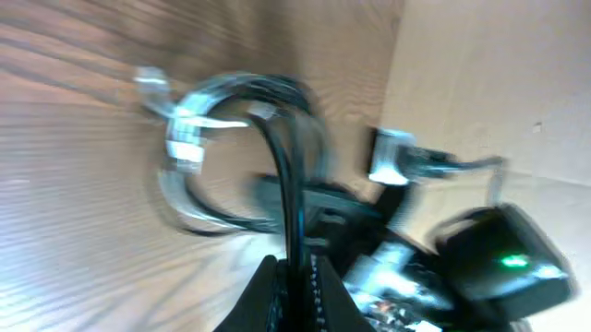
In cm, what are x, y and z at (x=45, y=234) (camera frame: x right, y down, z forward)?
(-18.3, 5.0, 21.6)

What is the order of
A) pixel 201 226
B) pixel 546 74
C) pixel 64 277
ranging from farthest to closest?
pixel 546 74 > pixel 201 226 > pixel 64 277

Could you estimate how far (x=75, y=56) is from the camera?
205mm

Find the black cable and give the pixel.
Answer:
(288, 184)

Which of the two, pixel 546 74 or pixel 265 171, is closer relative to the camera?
pixel 265 171

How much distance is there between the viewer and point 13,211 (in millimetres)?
197

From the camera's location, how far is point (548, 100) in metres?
0.69

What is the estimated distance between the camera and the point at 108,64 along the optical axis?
0.22m

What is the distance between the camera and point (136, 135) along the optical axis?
0.842 feet

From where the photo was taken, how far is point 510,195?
75.0cm

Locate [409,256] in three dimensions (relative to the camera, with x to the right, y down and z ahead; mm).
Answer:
(85, 69, 227)

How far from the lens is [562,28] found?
659 millimetres

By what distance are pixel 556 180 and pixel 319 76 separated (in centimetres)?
63.2

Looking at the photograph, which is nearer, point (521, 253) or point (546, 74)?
point (521, 253)

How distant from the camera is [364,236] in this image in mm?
218

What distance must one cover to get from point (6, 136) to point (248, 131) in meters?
0.23

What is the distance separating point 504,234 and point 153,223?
0.30m

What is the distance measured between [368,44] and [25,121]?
624mm
